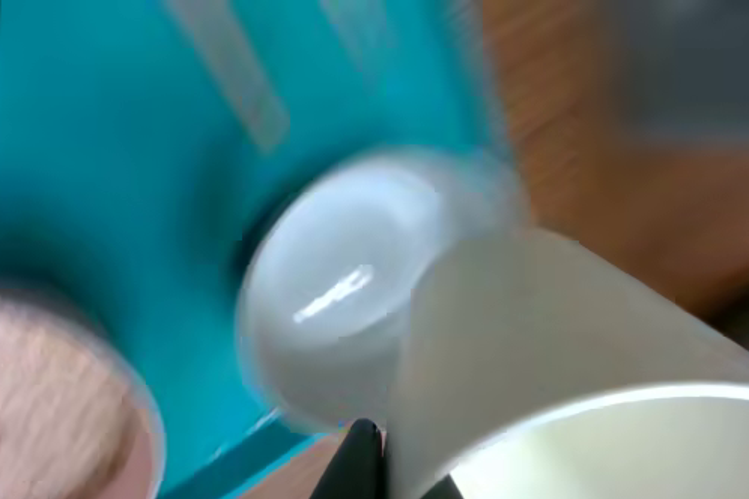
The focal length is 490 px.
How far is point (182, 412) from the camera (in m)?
0.220
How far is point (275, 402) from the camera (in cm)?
18.8
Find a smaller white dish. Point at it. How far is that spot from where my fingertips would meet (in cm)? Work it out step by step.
Where the fingertips would meet: pixel (383, 445), depth ≈ 9.5 cm
Smaller white dish: pixel (358, 238), depth ≈ 22.5 cm
Forward = object depth − fingertip depth = 22.5 − 9.5 = 13.0 cm
Right of the fingertips ≈ -1.3 cm
Down from the fingertips ≈ -4.9 cm
Straight-line distance = √(forward² + right² + down²) = √(13.0² + (-1.3)² + (-4.9)²) = 14.0 cm
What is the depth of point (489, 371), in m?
0.075
